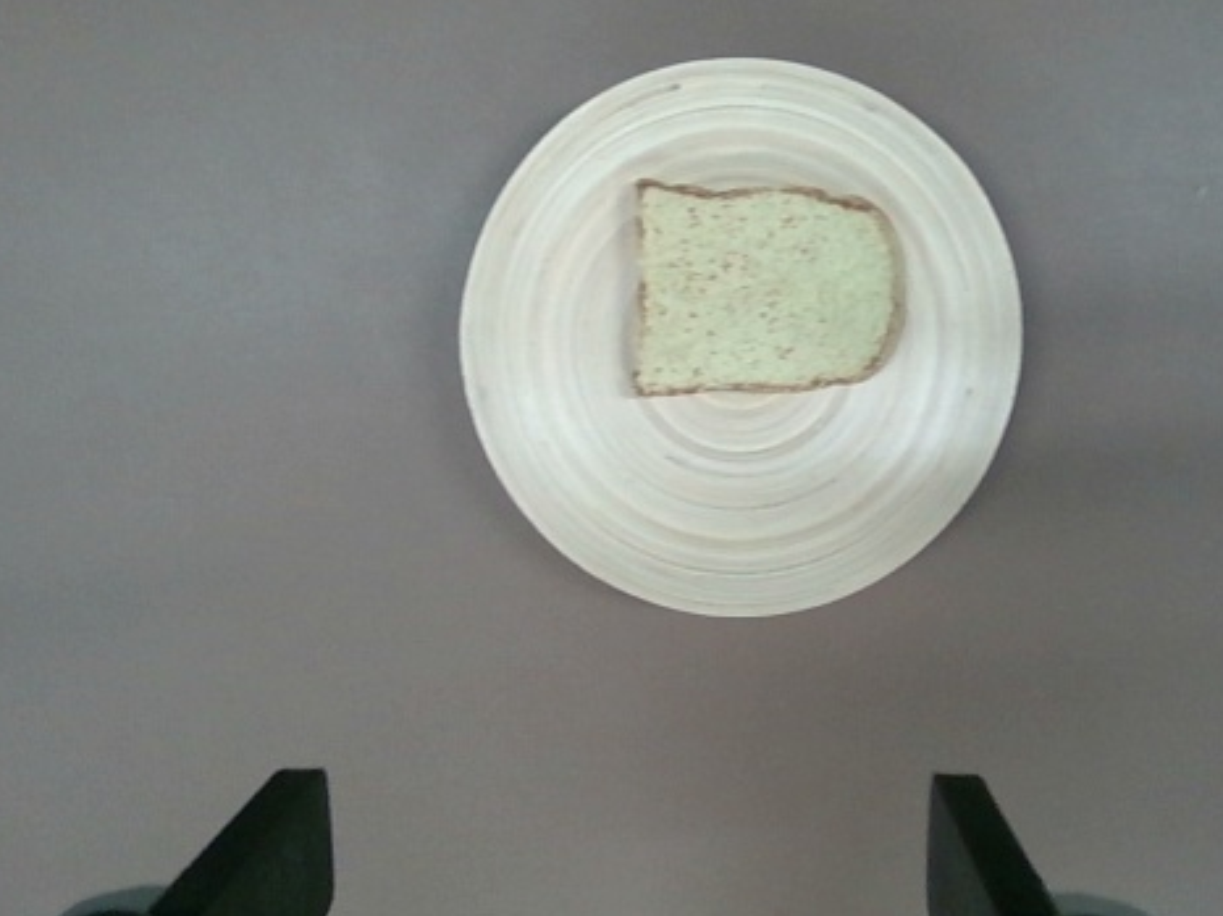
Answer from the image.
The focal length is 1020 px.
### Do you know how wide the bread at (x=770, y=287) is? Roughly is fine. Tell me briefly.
6 inches wide.

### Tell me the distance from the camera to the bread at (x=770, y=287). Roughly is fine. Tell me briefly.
22 inches, roughly.

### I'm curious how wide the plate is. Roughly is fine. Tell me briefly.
The plate: about 12 inches.

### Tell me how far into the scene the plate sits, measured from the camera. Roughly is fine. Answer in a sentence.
It's 23 inches away.

